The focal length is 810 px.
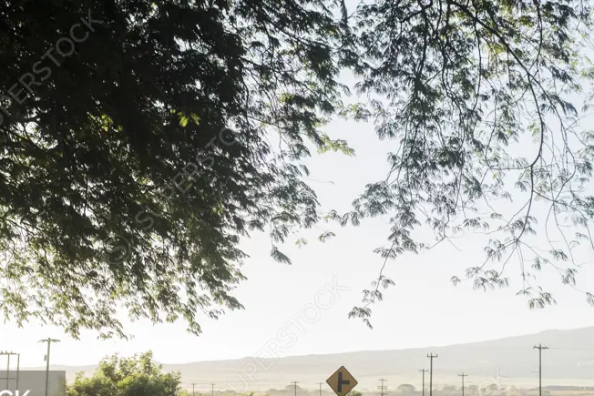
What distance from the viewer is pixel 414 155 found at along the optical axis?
13514mm

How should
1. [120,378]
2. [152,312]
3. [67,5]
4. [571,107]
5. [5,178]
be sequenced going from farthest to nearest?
[120,378] > [152,312] > [5,178] > [571,107] > [67,5]

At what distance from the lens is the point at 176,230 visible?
16722mm

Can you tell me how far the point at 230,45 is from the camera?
1314 cm

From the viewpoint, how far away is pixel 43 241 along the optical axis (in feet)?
58.8

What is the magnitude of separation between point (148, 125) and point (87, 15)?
2612 millimetres

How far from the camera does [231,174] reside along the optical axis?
1433cm

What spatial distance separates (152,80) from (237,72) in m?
1.47

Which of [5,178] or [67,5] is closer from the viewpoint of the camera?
[67,5]

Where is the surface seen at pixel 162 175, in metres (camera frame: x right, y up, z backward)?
(-2.44, 0.41, -14.66)

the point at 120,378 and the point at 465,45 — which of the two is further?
the point at 120,378

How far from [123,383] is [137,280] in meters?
33.4

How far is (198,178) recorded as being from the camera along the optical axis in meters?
14.4

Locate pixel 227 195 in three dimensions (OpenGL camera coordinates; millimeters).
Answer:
(-1314, 52, -15258)

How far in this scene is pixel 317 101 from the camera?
1470 cm

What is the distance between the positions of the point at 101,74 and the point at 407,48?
5.21 metres

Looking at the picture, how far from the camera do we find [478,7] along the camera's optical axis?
14.2 meters

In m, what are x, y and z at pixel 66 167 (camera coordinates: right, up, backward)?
(-4.19, 0.55, -14.59)

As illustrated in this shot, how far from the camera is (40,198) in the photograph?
50.6ft

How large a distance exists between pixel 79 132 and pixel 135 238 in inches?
123

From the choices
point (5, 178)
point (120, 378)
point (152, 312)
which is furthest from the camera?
point (120, 378)

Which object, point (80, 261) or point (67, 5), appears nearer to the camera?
point (67, 5)

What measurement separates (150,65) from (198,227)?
164 inches
